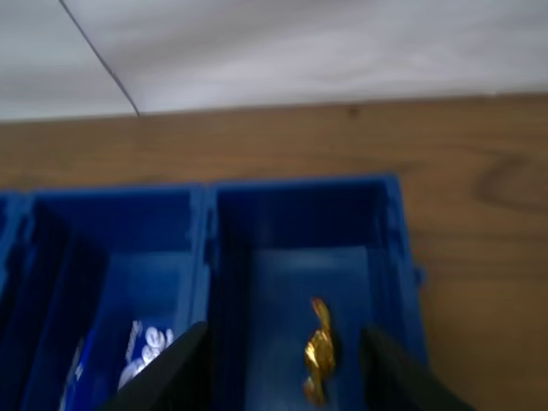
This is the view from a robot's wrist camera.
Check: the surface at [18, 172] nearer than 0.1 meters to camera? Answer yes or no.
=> No
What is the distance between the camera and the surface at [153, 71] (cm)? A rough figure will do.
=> 30 centimeters
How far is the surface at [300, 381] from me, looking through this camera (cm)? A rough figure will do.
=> 22 centimeters
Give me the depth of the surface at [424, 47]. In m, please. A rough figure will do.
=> 0.27 meters
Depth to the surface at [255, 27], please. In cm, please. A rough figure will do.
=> 26 centimeters
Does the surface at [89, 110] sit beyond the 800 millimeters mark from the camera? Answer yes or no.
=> No
